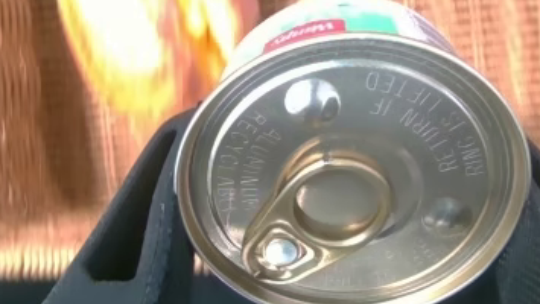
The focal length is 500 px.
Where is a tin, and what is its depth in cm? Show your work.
Position in the image: (353, 161)
Edge pixels: (233, 286), (458, 61)
Apparent size = √((458 − 233)² + (286 − 61)²) = 318 px
Real size ≈ 6.4 cm
Distance = focal length × real size / apparent size = 500 × 6.4 / 318 = 10.1 cm
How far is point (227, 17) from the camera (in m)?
0.175
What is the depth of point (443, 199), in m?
0.100
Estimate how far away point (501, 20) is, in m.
0.219
